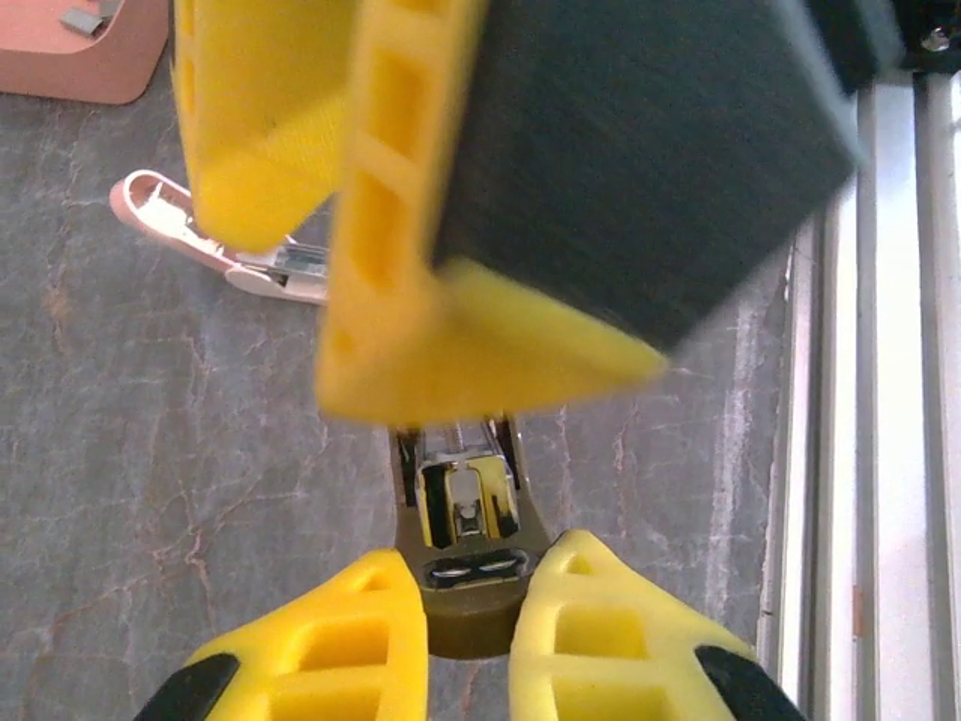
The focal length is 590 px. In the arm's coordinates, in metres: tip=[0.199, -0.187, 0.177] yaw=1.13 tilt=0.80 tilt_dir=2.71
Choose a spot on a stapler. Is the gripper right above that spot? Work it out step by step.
Stapler: pixel (467, 601)
Going straight down, the gripper lands at: (489, 578)
Gap right in the image ≈ -0.001 m
Gap up in the image ≈ -0.003 m
Image right, in the arm's axes = (cos(yaw), sin(yaw)) = (cos(1.13), sin(1.13)) = (0.427, 0.904)
Image up, in the arm's axes = (-sin(yaw), cos(yaw)) = (-0.904, 0.427)
Move = gap right · image right + gap up · image up = -0.001 · (0.427, 0.904) + (-0.003) · (-0.904, 0.427) = (0.002, -0.002) m
Goal = tip + move = (0.199, -0.187) + (0.002, -0.002) = (0.201, -0.189) m
Distance to move = √(0.002² + (-0.002)²) = 0.003 m
Lined up (within 0.02 m)? 0.003 < 0.02, so yes
